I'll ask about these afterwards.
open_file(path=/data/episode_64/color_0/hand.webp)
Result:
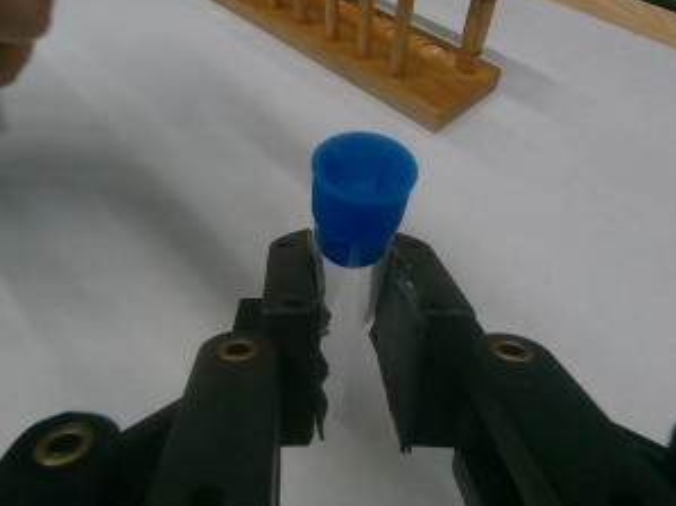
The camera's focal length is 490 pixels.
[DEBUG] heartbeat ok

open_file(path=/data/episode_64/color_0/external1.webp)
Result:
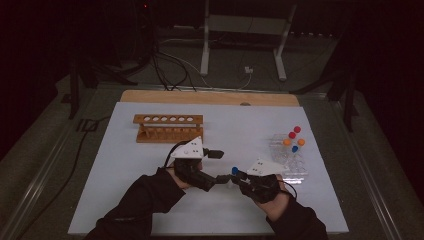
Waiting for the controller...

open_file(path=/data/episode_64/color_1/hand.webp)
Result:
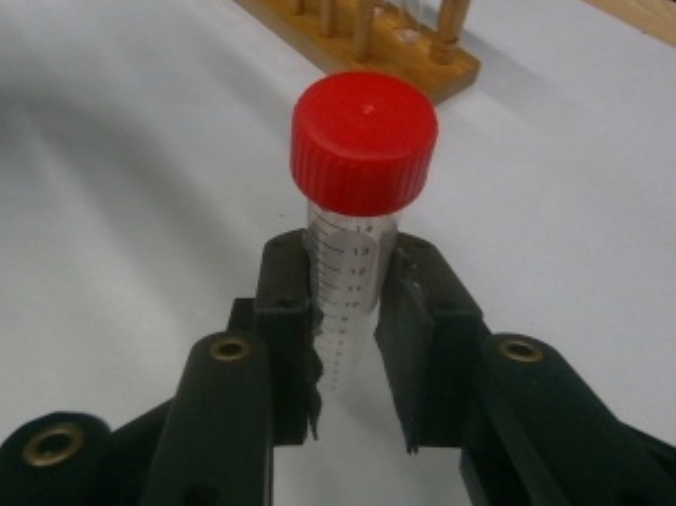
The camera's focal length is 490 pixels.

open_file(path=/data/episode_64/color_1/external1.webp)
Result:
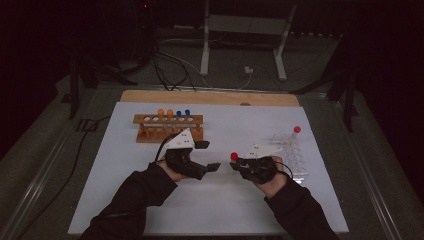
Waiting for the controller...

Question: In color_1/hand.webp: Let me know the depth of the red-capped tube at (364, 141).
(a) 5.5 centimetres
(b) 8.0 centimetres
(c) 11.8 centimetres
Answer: a

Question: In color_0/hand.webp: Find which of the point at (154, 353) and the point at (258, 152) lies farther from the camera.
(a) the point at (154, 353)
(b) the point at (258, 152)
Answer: b

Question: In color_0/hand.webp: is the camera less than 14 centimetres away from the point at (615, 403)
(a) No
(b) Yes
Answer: a

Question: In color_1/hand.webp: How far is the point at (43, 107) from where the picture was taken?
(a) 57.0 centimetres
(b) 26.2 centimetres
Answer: b

